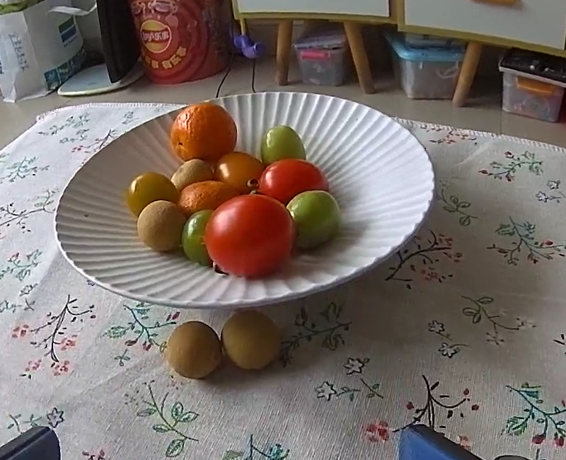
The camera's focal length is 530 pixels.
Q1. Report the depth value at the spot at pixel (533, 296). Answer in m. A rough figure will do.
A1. 0.26 metres.

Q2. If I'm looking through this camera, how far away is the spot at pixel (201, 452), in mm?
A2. 199 millimetres.

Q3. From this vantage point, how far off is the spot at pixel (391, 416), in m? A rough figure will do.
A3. 0.21 metres.

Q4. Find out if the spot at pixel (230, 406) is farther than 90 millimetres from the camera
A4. Yep.

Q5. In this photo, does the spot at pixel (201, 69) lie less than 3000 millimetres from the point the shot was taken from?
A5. Yep.

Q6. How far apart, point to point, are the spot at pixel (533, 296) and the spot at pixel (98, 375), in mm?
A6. 227 millimetres.

